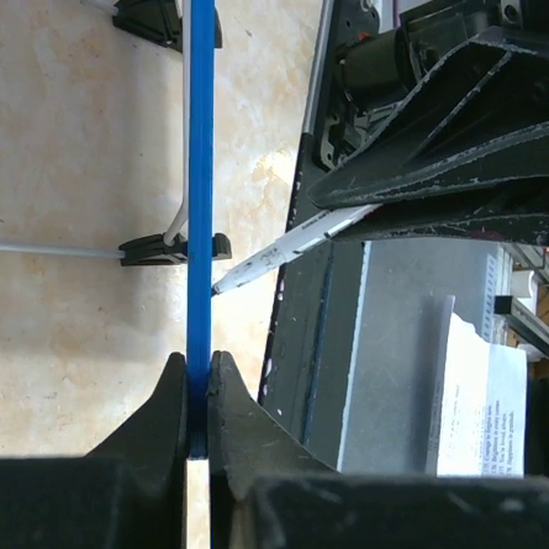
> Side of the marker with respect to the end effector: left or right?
Easy: right.
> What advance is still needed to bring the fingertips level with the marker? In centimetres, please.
Still 6.8 cm.
